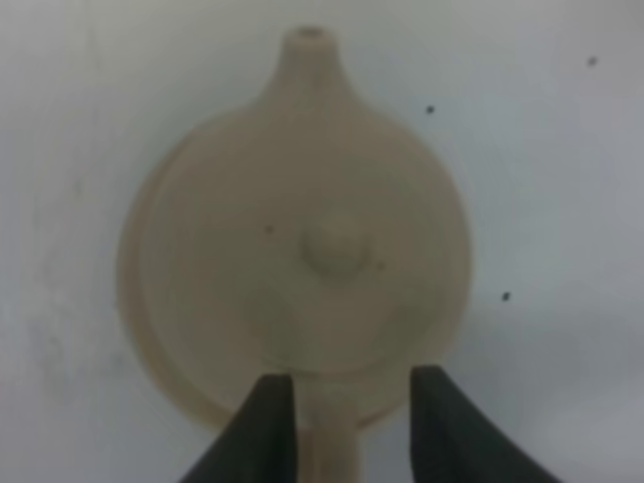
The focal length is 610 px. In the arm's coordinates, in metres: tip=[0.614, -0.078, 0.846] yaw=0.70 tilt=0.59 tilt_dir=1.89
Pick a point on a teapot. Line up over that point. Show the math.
Teapot: pixel (301, 253)
Where the gripper would land: (263, 369)
Gap right in the picture ≈ 0.012 m
Gap up in the picture ≈ 0.039 m
Picture right, in the arm's axes = (cos(yaw), sin(yaw)) = (cos(0.70), sin(0.70)) = (0.765, 0.644)
Picture up, in the arm's axes = (-sin(yaw), cos(yaw)) = (-0.644, 0.765)
Move = gap right × picture right + gap up × picture up = 0.012 × (0.765, 0.644) + 0.039 × (-0.644, 0.765) = (-0.016, 0.038) m
Goal = tip + move = (0.614, -0.078) + (-0.016, 0.038) = (0.598, -0.040) m
Length of the move = √((-0.016)² + 0.038²) = 0.041 m
Already lined up (within 0.02 m)? 0.041 ≥ 0.02, so no
